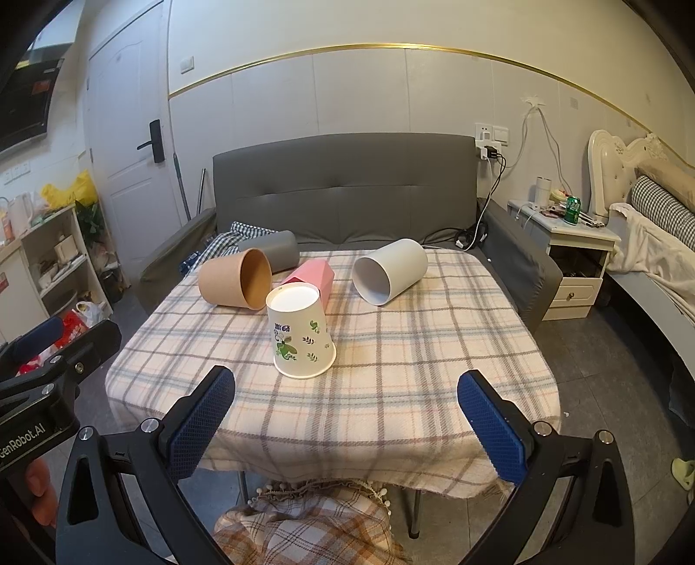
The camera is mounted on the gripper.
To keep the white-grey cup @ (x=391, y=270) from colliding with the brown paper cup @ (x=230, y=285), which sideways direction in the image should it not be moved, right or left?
left
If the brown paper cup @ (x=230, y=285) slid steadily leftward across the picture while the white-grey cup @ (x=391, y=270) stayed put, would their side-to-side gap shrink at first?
no
